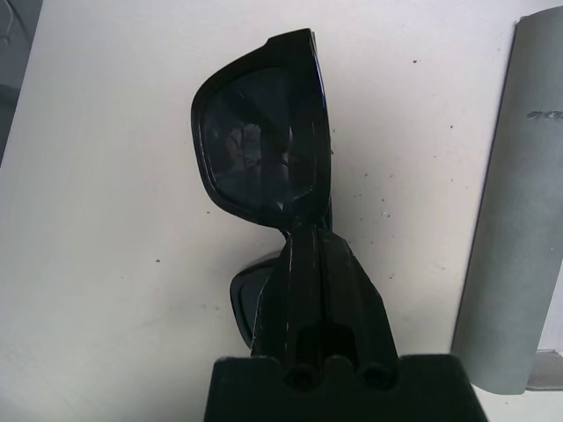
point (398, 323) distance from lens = 165 millimeters
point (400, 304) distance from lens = 162 millimeters
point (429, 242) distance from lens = 153 millimeters
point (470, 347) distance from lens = 162 millimeters
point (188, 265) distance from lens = 150 millimeters
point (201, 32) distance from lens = 123 millimeters
